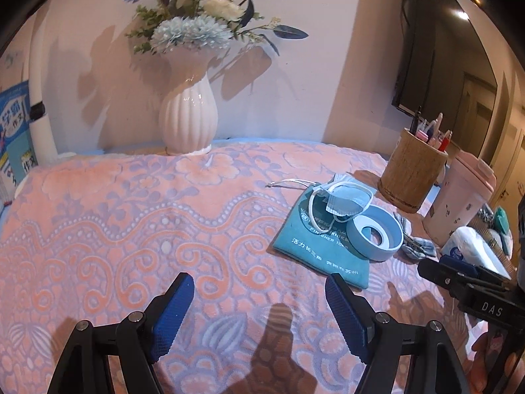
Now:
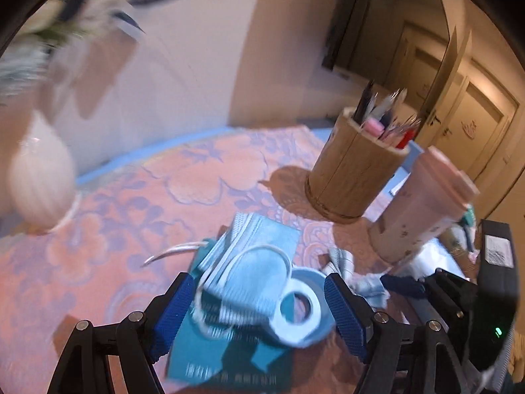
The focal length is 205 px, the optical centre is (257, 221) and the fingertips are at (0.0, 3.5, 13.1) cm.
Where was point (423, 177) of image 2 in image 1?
[456, 166]
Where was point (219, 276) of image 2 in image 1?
[328, 188]
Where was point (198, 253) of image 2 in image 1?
[308, 188]
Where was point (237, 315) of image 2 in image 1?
[336, 216]
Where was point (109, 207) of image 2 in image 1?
[239, 155]
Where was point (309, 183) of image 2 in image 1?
[380, 181]
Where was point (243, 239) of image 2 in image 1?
[342, 181]
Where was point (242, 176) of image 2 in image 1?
[336, 166]
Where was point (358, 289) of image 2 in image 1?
[415, 240]
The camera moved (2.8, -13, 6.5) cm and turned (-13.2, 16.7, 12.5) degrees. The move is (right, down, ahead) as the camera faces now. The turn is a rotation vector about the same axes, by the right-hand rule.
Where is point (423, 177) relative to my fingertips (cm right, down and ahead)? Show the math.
Match in image 1: (456, 166)
Lens distortion: too large to triangulate
Depth ~ 15.1 cm
Right of the camera ~ 16.5 cm
Down from the camera ~ -4.4 cm
Offset = (right, down, depth) - fingertips = (16.5, -4.4, 15.1) - (0.0, 3.5, 13.1) = (16.5, -7.9, 2.0) cm
If I closed now, would that point be between the fingertips? no
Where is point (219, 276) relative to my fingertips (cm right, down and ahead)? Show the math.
Match in image 1: (328, 188)
Lens distortion: small
Corrected for the turn = (328, 188) rotated by (13.2, -16.7, -12.5) degrees = (254, 131)
Parallax in y = 131 - 276 = -145 px
Pixels from centre = 131 - 221 = -90 px
Depth = (focal length * move down - pixels from centre * move ahead) / parallax = (205 * (-13) - (-90) * 6.5) / (-145) = (-2665 - (-585)) / (-145) = -2080 / (-145) = 14.3 cm
Right of the camera ~ -2.8 cm
Down from the camera ~ 4.0 cm
Offset = (right, down, depth) - fingertips = (-2.8, 4.0, 14.3) - (0.0, 3.5, 13.1) = (-2.8, 0.5, 1.2) cm
If I closed now, would that point be between the fingertips? maybe
